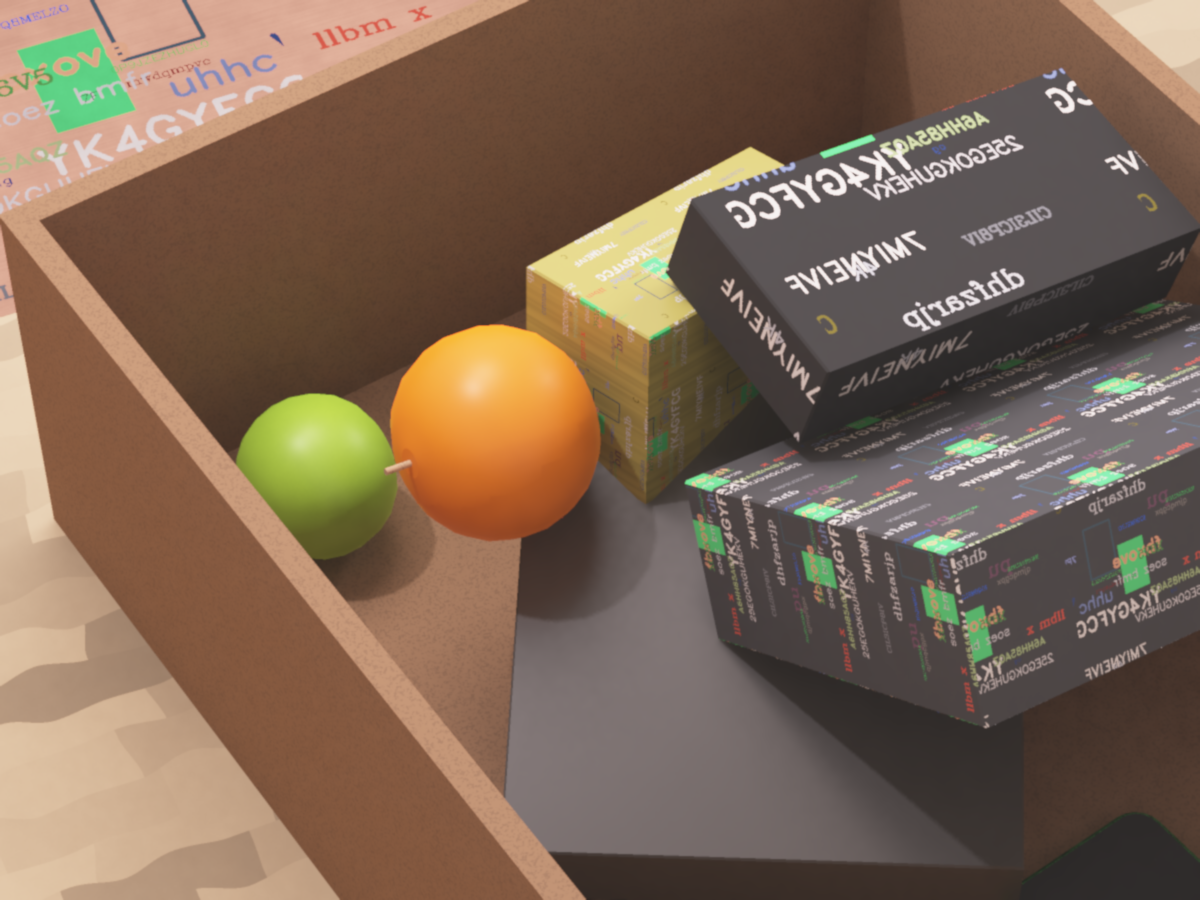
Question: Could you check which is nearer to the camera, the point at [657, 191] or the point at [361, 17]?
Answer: the point at [657, 191]

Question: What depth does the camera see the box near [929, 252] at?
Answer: ~131 centimeters

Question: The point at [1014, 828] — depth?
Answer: ~128 centimeters

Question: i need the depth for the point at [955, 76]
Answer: ~149 centimeters

